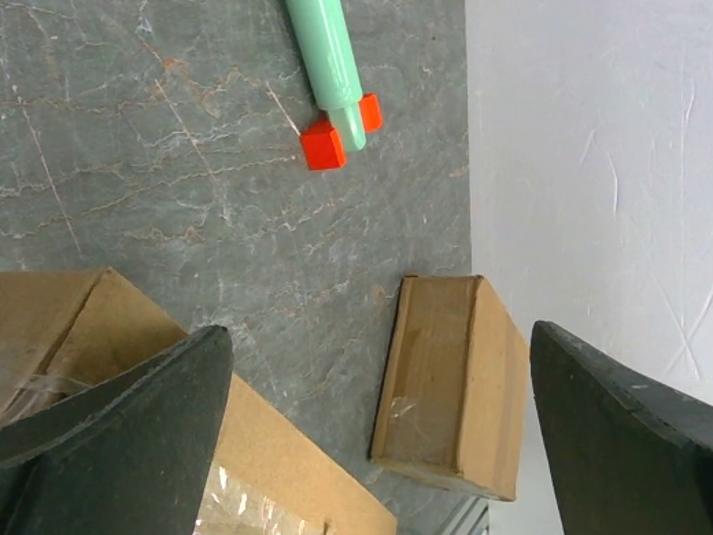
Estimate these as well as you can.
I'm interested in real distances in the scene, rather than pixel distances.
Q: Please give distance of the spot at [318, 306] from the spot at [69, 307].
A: They're about 29.6 cm apart.
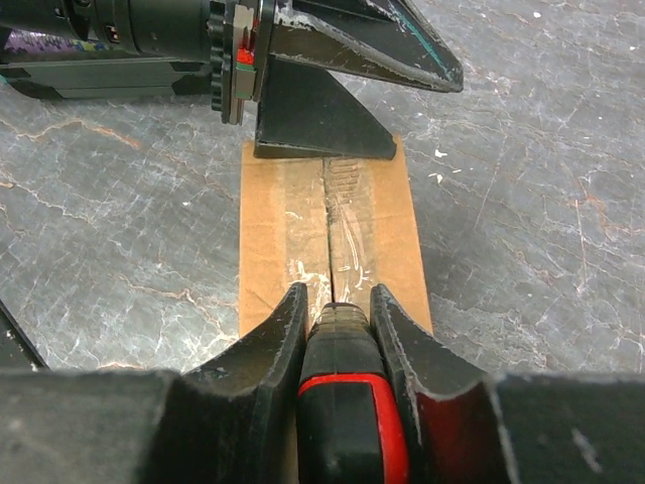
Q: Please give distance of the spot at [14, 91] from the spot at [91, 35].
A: They're about 33.9 cm apart.
